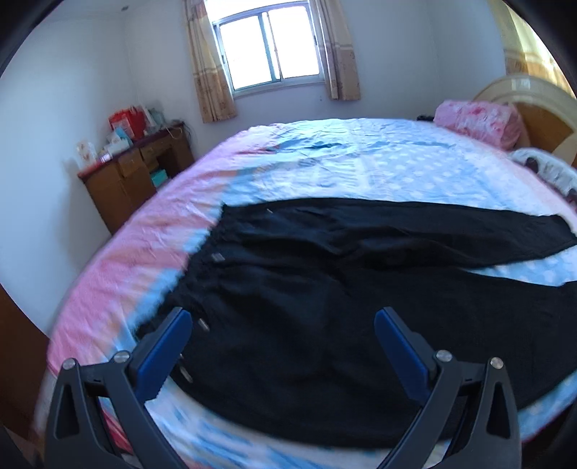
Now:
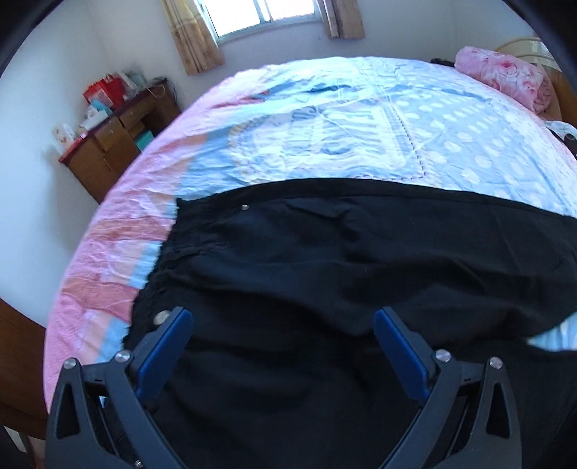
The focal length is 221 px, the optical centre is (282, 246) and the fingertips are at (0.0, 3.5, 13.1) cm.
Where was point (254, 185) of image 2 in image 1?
[275, 200]
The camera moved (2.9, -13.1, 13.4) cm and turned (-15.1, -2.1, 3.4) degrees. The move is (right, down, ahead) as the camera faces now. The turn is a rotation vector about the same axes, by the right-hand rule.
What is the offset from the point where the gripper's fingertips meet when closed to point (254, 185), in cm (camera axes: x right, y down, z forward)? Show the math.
In image 1: (275, 200)
Lens distortion: small
Corrected for the turn = (275, 200) rotated by (15.1, 2.1, -3.4) degrees = (278, 134)
Shift in y = 134 - 185 = -51 px
Pixels from centre = 134 - 246 = -112 px
Depth = (focal length * move down - pixels from centre * move ahead) / shift = (221 * (-13.1) - (-112) * 13.4) / (-51) = (-2895.1 - (-1500.8)) / (-51) = -1394.3 / (-51) = 27.3 cm
Right of the camera: about -3.6 cm
Down from the camera: about -7.7 cm
Offset = (right, down, depth) - fingertips = (-3.6, -7.7, 27.3) - (0.0, 3.5, 13.1) = (-3.6, -11.2, 14.2) cm
Would closing now pinch that exact spot? no
